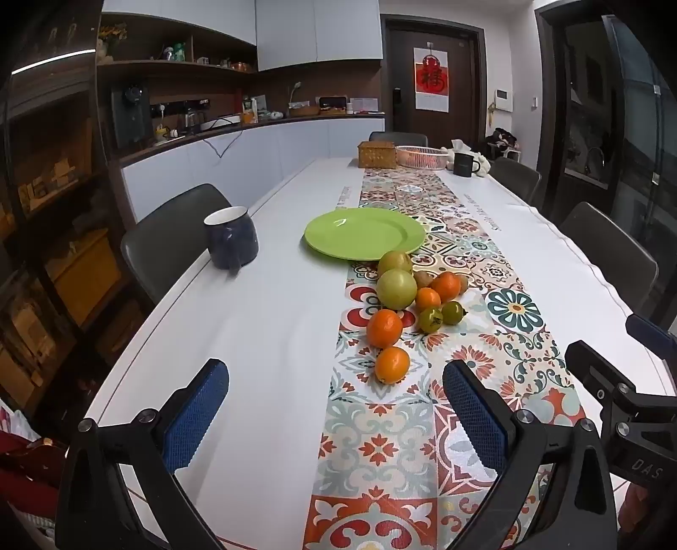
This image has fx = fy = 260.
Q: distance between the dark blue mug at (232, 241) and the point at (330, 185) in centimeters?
52.8 cm

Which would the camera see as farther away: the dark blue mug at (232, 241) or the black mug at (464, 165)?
the black mug

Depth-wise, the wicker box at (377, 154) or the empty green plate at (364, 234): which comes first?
the empty green plate

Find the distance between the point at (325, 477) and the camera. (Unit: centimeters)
17.0 cm

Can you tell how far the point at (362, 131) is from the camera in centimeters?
183.1 cm

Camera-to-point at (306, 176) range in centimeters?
94.0 cm

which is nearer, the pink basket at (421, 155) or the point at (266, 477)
the point at (266, 477)

